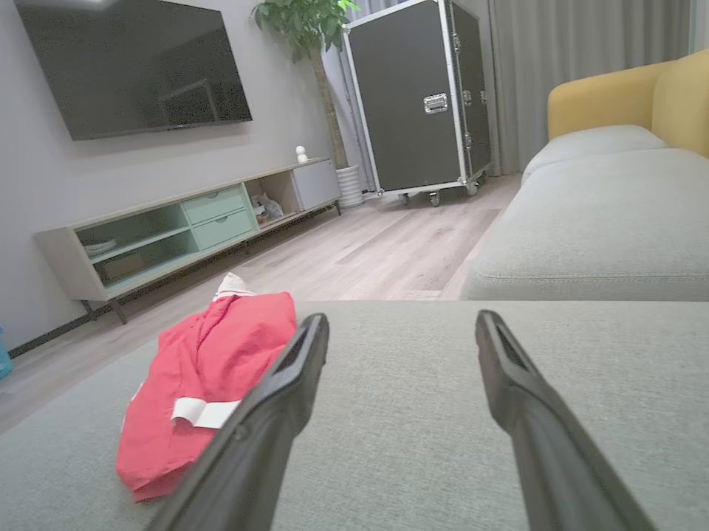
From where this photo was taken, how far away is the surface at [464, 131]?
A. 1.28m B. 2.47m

B

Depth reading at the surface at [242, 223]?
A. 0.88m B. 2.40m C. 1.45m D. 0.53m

B

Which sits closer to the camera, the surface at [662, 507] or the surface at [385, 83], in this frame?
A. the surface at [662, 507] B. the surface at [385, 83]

A

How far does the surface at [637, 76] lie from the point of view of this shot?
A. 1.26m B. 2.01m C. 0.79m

B

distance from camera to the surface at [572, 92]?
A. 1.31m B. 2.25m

B

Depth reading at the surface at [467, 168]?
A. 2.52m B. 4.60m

A

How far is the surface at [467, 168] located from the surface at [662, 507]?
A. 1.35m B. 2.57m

B

